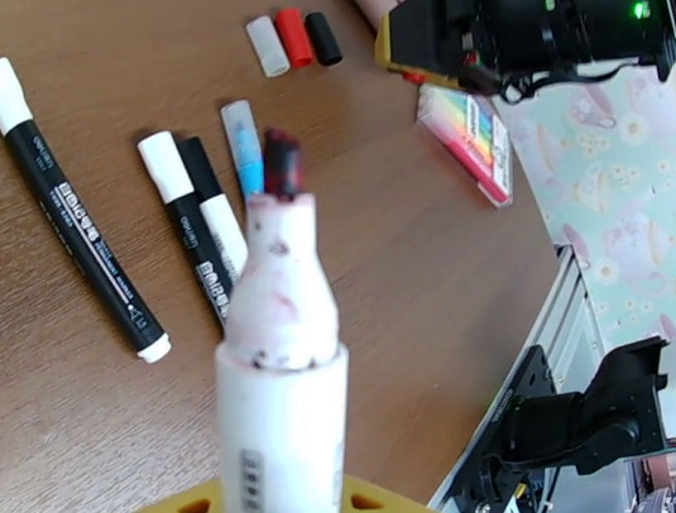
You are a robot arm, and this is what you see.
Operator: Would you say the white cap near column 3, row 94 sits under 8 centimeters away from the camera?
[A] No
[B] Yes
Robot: [A]
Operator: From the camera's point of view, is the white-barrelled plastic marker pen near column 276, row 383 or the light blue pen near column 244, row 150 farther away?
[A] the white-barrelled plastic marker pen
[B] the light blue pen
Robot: [B]
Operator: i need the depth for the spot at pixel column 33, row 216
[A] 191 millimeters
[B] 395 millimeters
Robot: [A]
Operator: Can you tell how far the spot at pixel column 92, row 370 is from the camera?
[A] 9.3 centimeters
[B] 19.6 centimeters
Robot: [B]
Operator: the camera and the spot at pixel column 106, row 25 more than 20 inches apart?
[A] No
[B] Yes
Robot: [A]
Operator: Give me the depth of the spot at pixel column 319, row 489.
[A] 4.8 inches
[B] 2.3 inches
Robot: [B]
